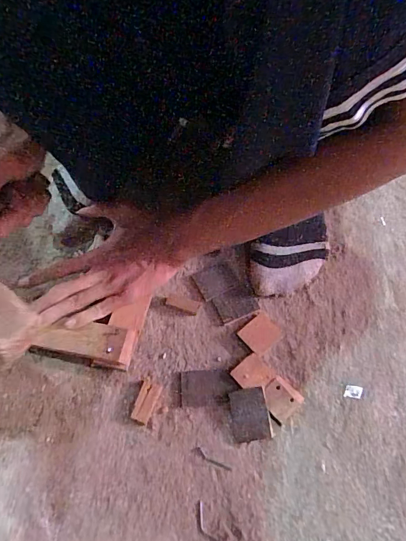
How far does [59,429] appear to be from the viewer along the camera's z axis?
40.1cm

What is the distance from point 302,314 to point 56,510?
30.2cm

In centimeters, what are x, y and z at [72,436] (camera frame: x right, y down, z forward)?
(-12.4, 15.7, 39.8)

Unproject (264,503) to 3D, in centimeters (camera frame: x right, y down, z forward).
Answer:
(5.6, 20.8, 37.0)

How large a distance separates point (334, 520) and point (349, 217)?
0.34 metres

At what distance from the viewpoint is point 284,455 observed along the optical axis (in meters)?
0.39

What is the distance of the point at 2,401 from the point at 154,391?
148 mm

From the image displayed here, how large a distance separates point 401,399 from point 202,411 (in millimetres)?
206

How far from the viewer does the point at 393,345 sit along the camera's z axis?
43.8 centimetres

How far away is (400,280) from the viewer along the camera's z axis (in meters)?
0.48

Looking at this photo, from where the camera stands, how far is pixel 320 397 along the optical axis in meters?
0.41

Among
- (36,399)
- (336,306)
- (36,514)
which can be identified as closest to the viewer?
(36,514)

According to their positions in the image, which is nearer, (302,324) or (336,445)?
(336,445)

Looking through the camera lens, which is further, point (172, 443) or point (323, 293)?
point (323, 293)

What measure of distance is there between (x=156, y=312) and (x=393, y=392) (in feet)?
0.88

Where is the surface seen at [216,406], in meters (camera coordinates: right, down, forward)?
(0.014, 0.137, 0.410)

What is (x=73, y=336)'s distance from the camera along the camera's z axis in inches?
16.32

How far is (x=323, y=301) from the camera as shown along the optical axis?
466 mm

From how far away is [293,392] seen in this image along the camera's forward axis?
412 mm

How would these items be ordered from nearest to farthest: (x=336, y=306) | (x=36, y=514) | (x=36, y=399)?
(x=36, y=514) < (x=36, y=399) < (x=336, y=306)

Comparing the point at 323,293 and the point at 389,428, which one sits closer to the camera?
the point at 389,428

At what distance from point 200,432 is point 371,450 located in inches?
6.49

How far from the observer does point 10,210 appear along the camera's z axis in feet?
1.13
